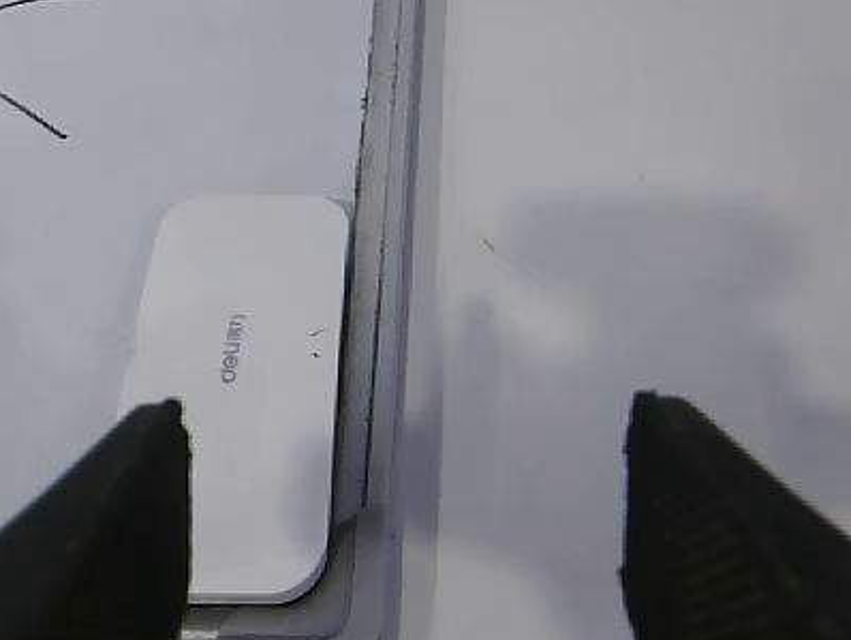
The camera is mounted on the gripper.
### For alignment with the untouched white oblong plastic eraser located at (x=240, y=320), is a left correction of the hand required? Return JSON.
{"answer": true}

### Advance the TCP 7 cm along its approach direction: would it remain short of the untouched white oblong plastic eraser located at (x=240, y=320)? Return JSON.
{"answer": true}

